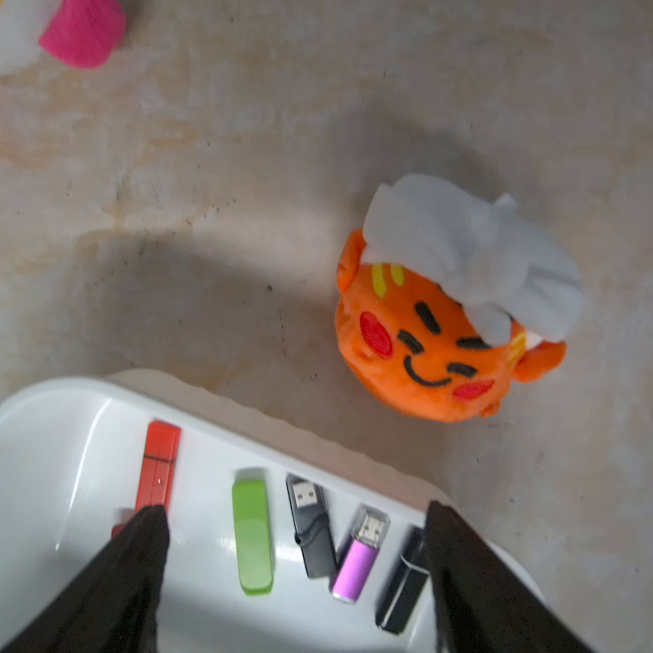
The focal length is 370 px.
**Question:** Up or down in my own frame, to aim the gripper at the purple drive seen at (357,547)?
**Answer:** Down

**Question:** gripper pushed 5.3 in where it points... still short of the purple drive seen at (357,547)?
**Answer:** No

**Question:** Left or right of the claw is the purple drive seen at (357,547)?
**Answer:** right

